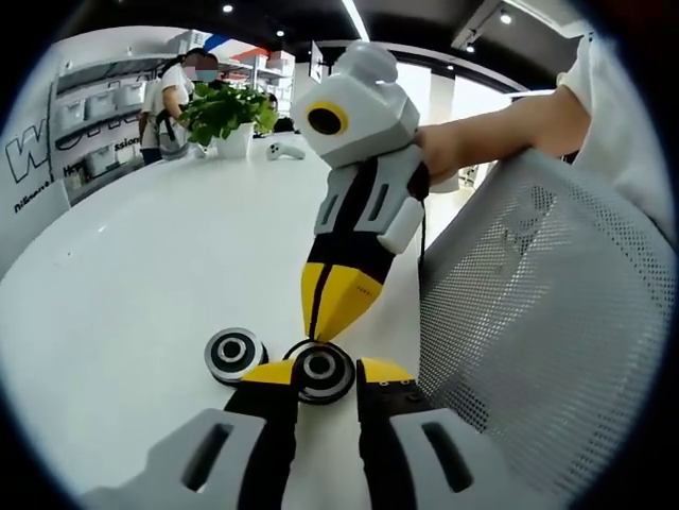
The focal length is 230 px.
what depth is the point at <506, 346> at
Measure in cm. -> 12.9 centimeters, roughly.
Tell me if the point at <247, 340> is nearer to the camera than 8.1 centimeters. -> No
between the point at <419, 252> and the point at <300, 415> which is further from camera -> The point at <419, 252> sits farther back.
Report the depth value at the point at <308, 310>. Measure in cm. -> 13.5 centimeters or so.
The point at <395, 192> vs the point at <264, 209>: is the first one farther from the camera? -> No
